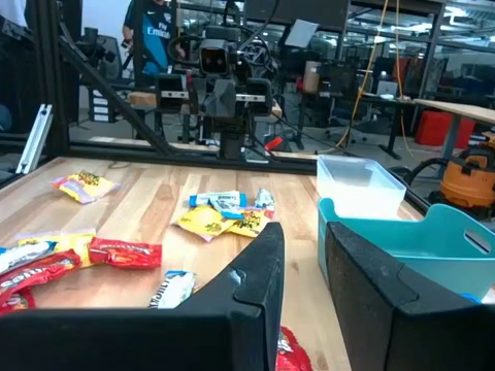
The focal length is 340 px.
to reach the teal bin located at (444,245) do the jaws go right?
Yes

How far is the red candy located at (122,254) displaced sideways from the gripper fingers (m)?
That's 0.187 meters to the left.

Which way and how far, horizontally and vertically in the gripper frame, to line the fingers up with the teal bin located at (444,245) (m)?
Shift 0.216 meters to the right and 0.185 meters down.

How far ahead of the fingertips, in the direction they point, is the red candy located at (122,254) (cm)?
Roughly 22.6 centimeters.

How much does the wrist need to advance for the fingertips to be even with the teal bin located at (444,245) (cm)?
30.7 centimeters along the approach axis.

